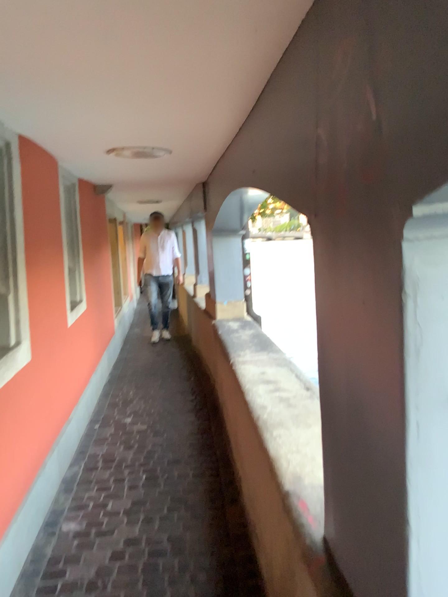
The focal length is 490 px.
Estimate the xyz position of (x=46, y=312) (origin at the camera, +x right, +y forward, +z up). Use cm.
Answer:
(-101, 282, -12)

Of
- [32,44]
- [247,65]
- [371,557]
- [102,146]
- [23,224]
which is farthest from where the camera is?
[102,146]

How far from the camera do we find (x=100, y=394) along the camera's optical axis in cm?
448

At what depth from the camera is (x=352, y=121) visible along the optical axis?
0.92 m

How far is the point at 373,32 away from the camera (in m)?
0.82

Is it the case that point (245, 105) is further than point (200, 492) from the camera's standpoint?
No

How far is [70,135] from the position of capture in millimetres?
2648

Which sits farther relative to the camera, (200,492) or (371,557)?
(200,492)

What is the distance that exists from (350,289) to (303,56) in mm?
623

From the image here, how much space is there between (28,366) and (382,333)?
202cm

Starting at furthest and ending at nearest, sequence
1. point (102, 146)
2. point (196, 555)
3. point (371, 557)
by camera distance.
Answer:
point (102, 146) > point (196, 555) > point (371, 557)

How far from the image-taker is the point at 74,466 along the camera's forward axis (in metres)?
3.14

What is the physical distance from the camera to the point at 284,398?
2.38 meters

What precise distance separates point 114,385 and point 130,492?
201 centimetres

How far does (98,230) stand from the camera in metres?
4.70

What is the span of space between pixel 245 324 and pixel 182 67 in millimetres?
2795

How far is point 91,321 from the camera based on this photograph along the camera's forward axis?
4273 mm

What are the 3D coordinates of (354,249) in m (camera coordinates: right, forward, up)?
(0.26, 0.96, 0.08)

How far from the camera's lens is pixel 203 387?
15.3ft

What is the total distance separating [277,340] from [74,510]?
65.7 inches

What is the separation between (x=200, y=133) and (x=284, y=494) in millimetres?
1822

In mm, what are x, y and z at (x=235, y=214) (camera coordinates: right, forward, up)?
(106, 4160, 651)

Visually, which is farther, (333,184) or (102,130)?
(102,130)
